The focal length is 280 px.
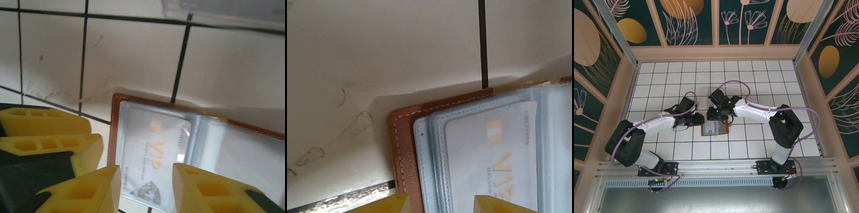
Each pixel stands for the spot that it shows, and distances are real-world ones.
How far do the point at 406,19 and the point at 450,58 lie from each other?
0.027 meters

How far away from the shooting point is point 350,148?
114mm

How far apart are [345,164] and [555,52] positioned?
129 mm

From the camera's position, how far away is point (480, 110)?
0.124 m

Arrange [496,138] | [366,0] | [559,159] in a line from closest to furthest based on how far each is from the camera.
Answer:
[366,0] < [496,138] < [559,159]

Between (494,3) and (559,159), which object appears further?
(559,159)

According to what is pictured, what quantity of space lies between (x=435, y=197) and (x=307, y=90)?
0.070 meters

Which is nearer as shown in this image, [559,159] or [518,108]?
[518,108]

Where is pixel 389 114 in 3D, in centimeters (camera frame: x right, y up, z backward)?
(-1.6, -0.3, -11.3)

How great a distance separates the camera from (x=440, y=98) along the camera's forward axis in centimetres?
12.9

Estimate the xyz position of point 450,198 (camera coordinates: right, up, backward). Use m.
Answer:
(0.009, -0.041, -0.122)

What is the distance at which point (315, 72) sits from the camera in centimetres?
10.4

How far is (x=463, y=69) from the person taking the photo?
13.2cm

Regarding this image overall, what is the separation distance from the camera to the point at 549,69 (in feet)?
0.519

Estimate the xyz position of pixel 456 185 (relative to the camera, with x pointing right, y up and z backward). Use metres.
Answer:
(0.012, -0.035, -0.122)

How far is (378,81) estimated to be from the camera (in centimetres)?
11.5

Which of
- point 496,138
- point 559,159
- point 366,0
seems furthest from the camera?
point 559,159

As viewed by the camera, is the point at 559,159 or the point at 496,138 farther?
the point at 559,159

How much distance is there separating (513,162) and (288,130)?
101 millimetres

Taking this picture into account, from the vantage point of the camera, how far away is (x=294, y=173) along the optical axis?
0.346ft

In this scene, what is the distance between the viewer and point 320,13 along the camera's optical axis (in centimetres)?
10.2

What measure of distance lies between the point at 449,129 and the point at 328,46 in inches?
2.28
